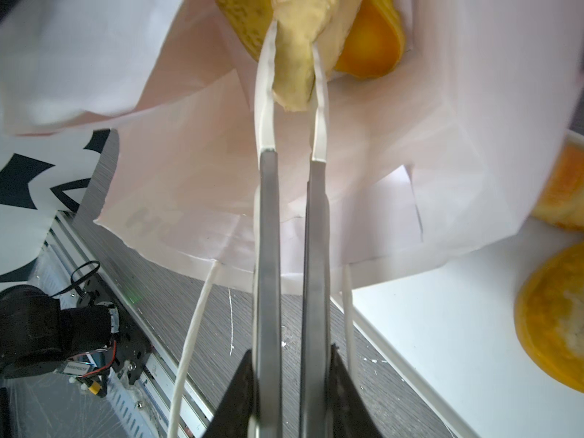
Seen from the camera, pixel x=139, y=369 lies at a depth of 34.9 centimetres.
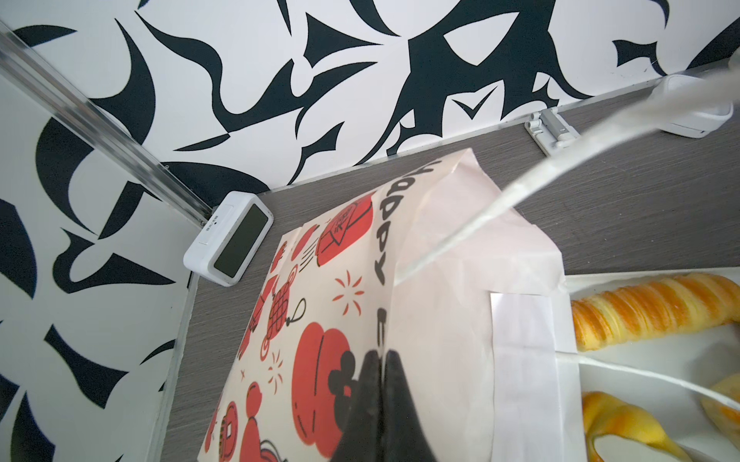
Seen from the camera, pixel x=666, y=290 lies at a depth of 28.3 centimetres.
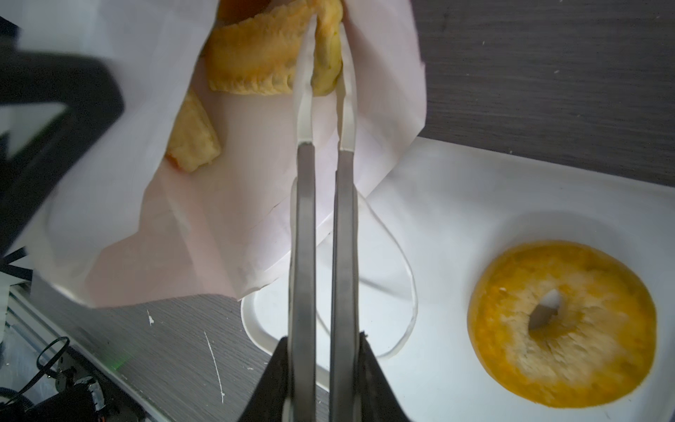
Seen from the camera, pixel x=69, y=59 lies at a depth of 6.7 centimetres.
